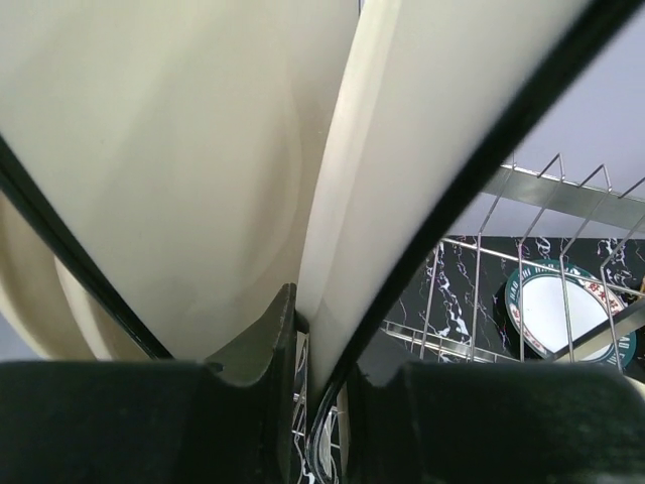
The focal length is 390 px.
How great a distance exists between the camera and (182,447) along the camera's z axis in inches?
1.39

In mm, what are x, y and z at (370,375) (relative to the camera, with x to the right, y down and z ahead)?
(8, 23, 68)

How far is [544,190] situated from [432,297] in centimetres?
37.5

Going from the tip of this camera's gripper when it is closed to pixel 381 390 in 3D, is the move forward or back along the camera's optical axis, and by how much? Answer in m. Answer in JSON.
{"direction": "back", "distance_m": 0.096}

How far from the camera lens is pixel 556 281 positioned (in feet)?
2.180

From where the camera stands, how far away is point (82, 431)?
0.100 feet

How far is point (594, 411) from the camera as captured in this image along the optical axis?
3.2cm

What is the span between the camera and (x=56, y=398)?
0.032 metres

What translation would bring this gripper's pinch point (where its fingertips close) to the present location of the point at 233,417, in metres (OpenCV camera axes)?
(-0.009, 0.002, -0.100)

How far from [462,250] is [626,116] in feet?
0.988

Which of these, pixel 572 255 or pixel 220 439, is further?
pixel 572 255

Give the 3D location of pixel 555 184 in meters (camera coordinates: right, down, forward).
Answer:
(0.166, -0.044, 0.279)

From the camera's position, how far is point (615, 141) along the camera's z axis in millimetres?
552

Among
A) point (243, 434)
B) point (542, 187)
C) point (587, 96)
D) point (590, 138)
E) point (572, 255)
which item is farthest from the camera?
point (572, 255)

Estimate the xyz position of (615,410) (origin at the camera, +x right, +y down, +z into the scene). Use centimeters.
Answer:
(2.4, 1.4, 3.2)

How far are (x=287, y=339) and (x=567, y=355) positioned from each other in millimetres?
464

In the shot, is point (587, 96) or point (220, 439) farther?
point (587, 96)

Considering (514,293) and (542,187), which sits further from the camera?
(514,293)

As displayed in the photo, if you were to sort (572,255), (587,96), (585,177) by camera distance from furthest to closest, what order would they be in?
(572,255) > (585,177) > (587,96)

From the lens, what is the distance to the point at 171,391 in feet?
0.109

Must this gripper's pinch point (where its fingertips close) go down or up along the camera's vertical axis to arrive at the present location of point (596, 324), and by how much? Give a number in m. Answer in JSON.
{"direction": "down", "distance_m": 0.106}

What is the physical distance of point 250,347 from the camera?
0.086 m

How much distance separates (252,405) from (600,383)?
38 millimetres

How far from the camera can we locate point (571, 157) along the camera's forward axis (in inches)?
22.60

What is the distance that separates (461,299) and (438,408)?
2.105ft

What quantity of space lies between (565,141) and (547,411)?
24.88 inches

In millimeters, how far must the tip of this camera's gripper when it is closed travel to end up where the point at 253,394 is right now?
98
